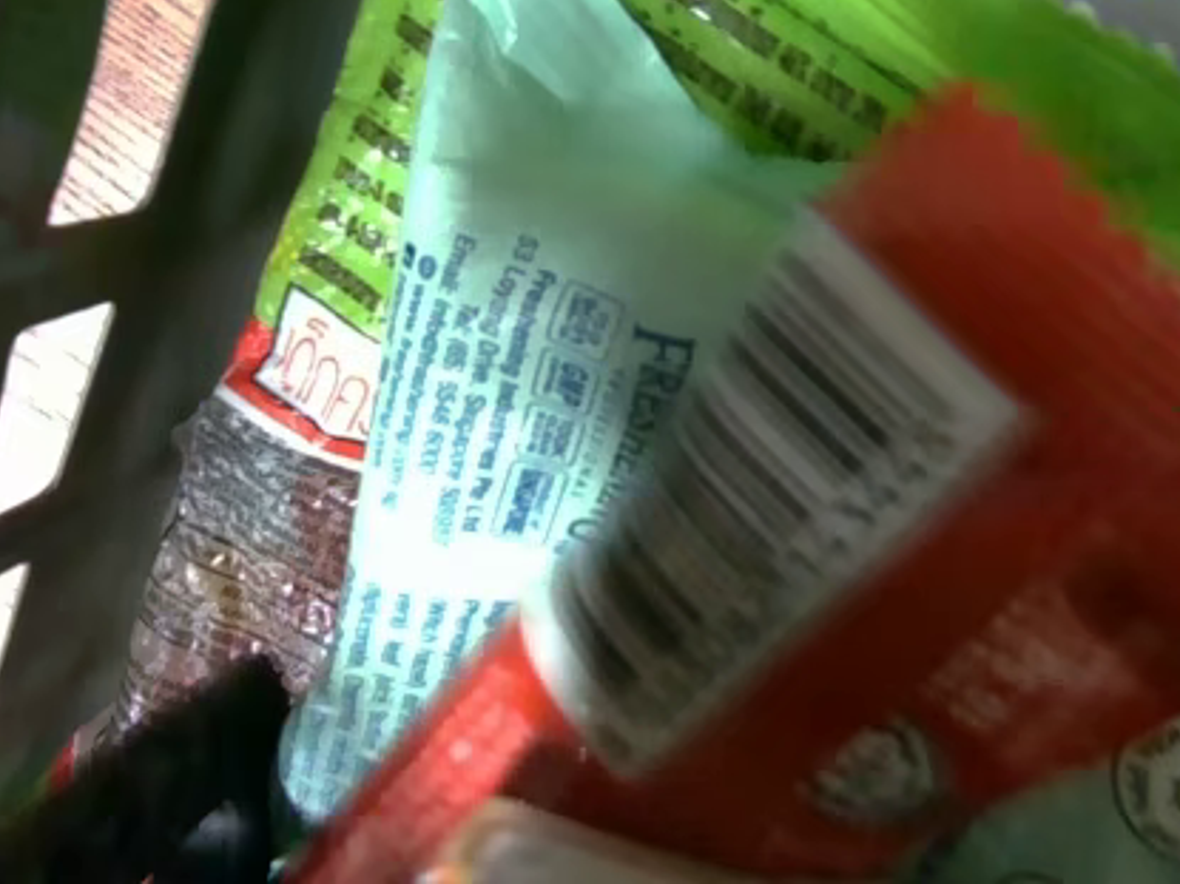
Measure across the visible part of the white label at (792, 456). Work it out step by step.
Physical size ≈ 3.4 cm
Edge pixels: (561, 700), (923, 318)
Size in the image = √((923 − 561)² + (700 − 318)²) = 526 px
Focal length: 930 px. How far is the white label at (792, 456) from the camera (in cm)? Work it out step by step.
Depth = focal length × physical size ÷ size in the image = 930 × 3.4 ÷ 526 = 6.0 cm
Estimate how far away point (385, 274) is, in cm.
9.0
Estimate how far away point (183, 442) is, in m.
0.103
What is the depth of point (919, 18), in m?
0.081
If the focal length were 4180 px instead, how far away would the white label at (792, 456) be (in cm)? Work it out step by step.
Depth = focal length × physical size ÷ size in the image = 4180 × 3.4 ÷ 526 = 27.0 cm
